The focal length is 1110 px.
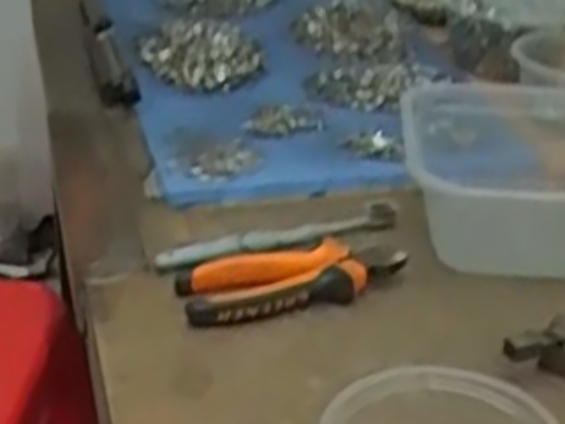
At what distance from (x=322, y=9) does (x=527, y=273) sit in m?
0.434

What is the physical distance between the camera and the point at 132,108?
35.45 inches

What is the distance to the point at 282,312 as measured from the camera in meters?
0.688

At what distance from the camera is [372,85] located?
98.1 cm

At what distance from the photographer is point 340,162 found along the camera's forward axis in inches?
34.39

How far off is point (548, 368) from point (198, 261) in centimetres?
23.2

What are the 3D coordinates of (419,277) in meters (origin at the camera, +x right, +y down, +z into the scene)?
(0.091, 0.043, 0.737)

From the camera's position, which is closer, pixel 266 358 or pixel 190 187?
pixel 266 358

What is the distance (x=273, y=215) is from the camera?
2.624 ft

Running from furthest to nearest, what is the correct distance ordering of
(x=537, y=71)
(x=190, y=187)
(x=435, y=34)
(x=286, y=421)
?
(x=435, y=34) > (x=537, y=71) > (x=190, y=187) > (x=286, y=421)

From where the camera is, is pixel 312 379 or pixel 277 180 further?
pixel 277 180

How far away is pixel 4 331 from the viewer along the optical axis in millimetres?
1109

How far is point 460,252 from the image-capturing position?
0.750 metres

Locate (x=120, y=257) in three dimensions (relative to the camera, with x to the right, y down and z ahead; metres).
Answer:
(-0.107, 0.030, 0.733)

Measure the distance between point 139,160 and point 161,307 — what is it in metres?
0.195

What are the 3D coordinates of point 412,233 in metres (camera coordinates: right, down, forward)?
(0.091, 0.015, 0.776)

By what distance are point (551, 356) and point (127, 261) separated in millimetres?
276

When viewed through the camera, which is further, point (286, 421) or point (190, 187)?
point (190, 187)

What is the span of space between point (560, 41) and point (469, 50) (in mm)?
80

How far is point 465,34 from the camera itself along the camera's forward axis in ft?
3.361

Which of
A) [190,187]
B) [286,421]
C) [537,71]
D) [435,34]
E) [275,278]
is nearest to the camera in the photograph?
[286,421]

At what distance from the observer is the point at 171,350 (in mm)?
654

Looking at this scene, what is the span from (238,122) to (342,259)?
0.227 meters
